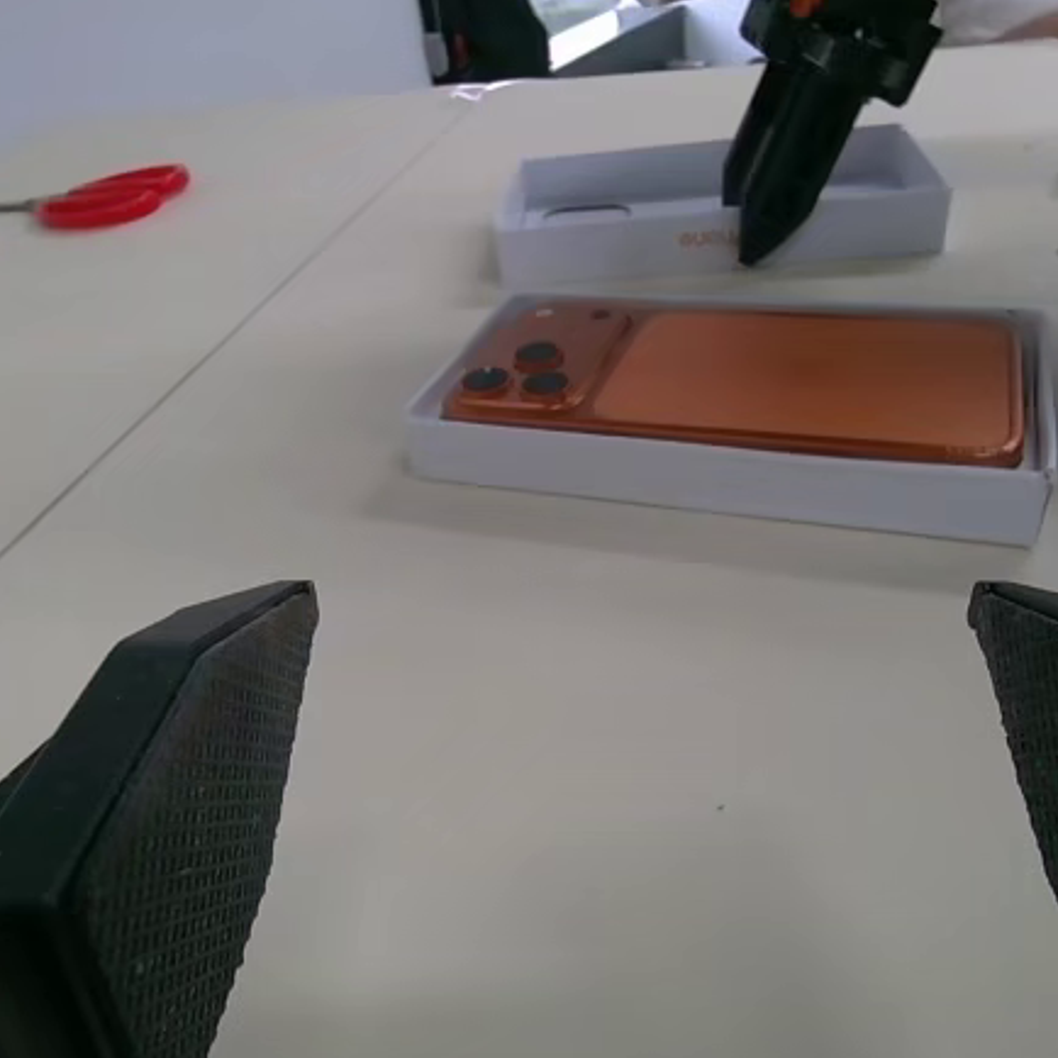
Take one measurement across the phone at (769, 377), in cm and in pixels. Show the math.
True span ≈ 16.3 cm
Opposite edges: (466, 360), (1024, 393)
Span in pixels = √((1024 - 466)² + (393 - 360)²) = 559 px
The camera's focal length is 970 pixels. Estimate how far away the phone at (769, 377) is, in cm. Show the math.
Distance = focal length · true span / span in pixels = 970 · 16.3 / 559 = 28.3 cm
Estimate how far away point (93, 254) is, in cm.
52.4
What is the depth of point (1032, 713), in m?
0.091
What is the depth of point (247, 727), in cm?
8.3
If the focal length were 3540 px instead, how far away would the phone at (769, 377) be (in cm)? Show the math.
Distance = focal length · true span / span in pixels = 3540 · 16.3 / 559 = 103.2 cm
